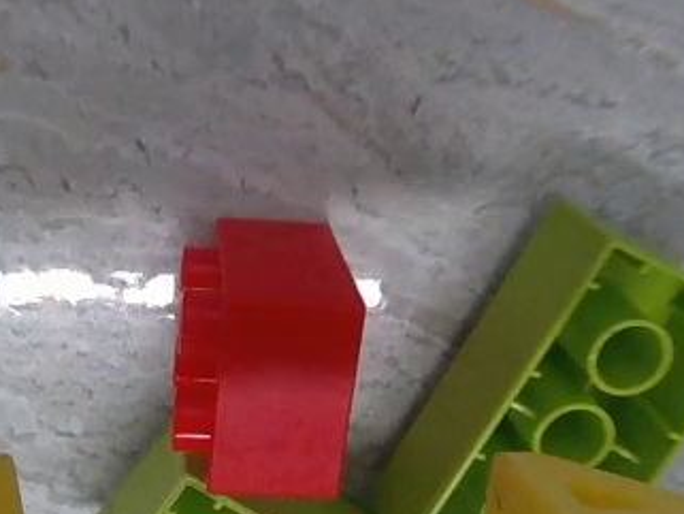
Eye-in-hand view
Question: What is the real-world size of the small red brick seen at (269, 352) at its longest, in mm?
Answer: Approx. 43mm

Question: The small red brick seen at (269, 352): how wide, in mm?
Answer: Approx. 25mm

